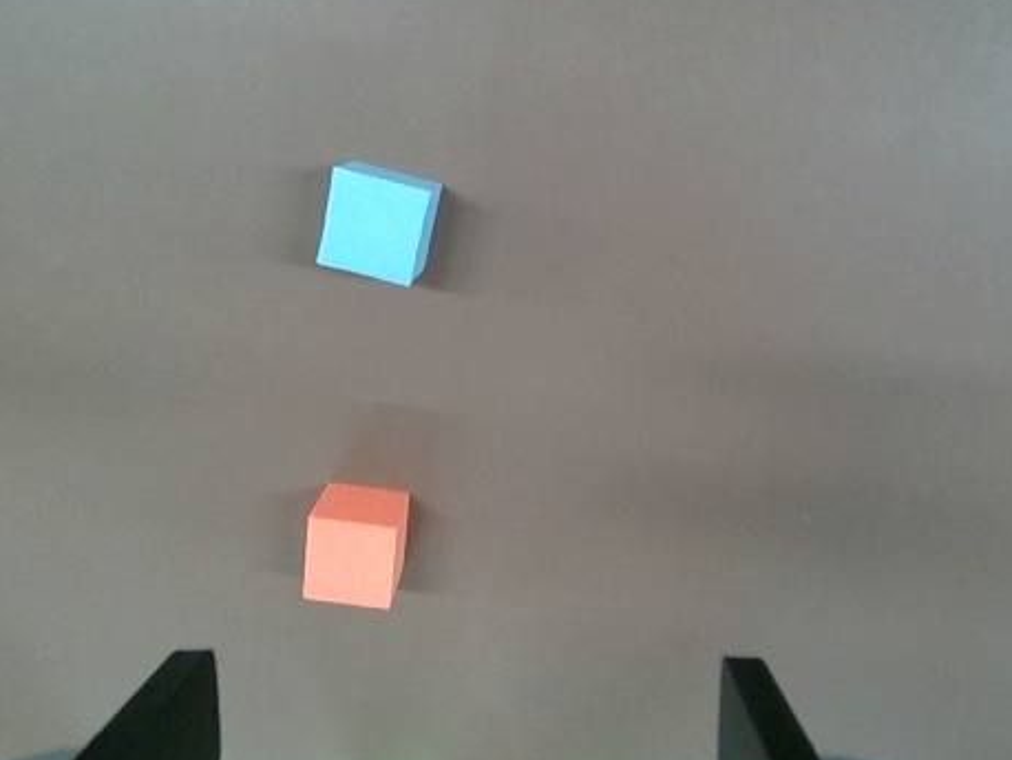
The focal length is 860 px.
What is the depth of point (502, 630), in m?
0.657
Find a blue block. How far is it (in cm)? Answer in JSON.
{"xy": [376, 224], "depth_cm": 51.2}
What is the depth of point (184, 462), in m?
0.619
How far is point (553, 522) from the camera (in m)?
0.631
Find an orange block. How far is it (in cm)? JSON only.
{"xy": [356, 542], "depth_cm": 57.5}
